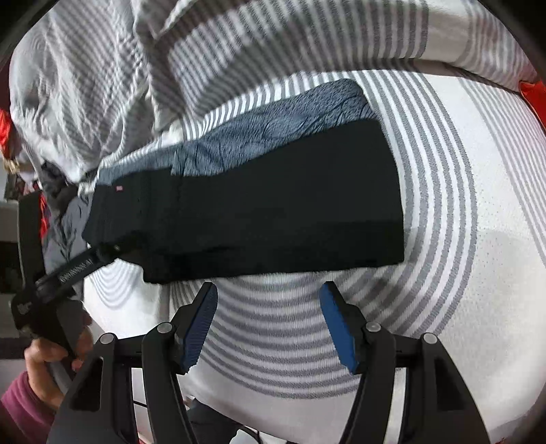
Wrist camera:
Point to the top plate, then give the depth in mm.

top plate not found

Can you tell if pixel 343,308 is closer to the camera than the bed at 444,239? Reply YES or NO.

YES

